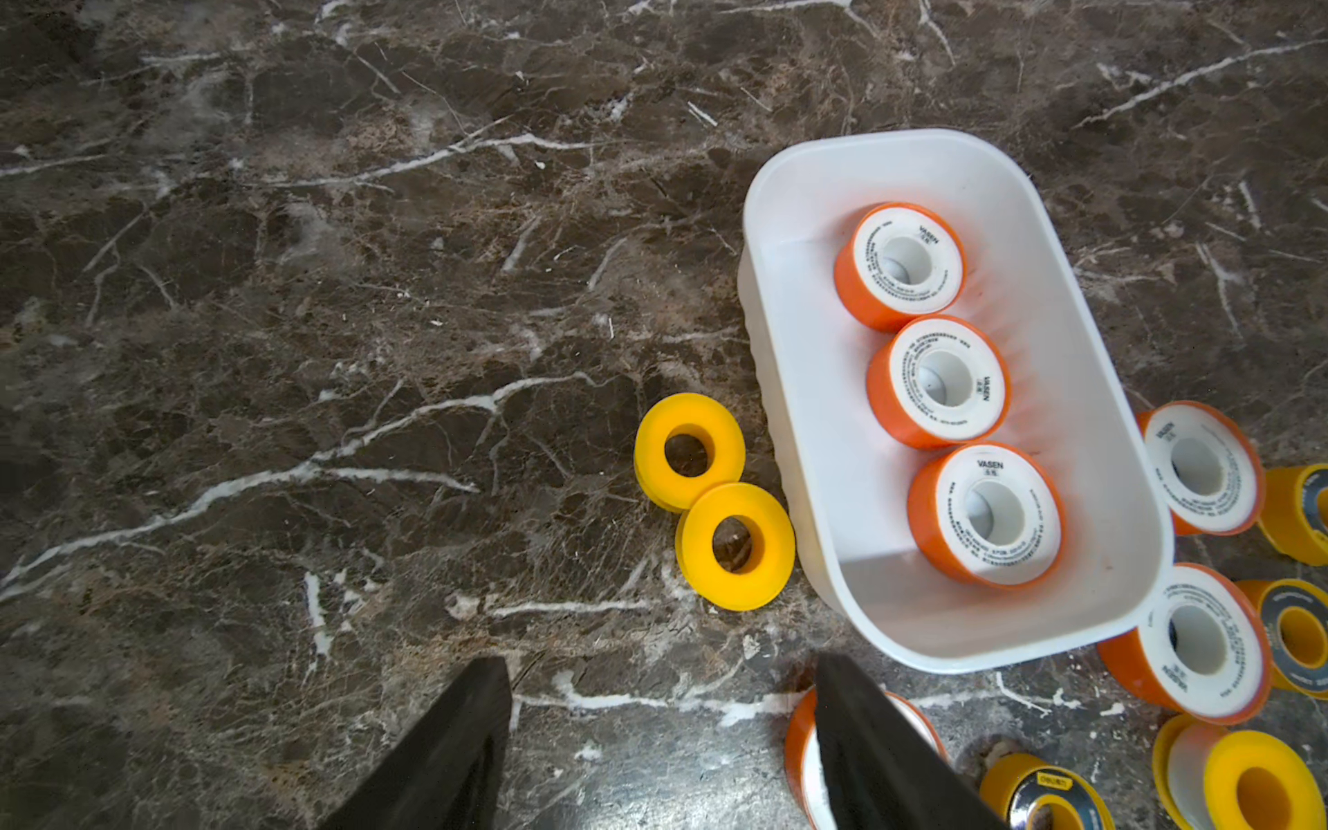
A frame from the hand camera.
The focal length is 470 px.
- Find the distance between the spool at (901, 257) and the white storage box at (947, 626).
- 0.197m
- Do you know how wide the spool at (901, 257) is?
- 0.067m
